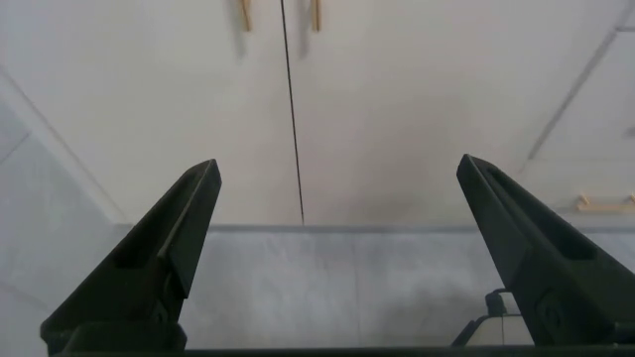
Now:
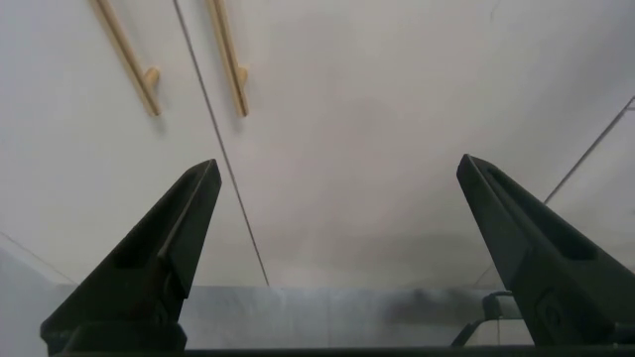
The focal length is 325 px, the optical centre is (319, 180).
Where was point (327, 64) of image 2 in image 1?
out of view
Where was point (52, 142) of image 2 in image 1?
[151, 65]
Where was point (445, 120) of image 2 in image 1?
[454, 48]
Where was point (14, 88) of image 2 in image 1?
[140, 15]
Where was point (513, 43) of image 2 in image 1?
out of view
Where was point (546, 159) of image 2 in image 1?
[528, 86]
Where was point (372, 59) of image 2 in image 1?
out of view
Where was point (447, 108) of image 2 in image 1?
[456, 37]
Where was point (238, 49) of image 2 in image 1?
out of view
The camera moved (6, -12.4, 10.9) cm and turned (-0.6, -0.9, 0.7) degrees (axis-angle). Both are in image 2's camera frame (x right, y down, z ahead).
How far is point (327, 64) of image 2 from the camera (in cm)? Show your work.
In image 1: out of view, so can't triangulate
Estimated depth: about 27.1 cm
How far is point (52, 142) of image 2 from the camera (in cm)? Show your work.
In image 1: (151, 65)
Lens distortion: too large to triangulate
Estimated depth: about 35.0 cm
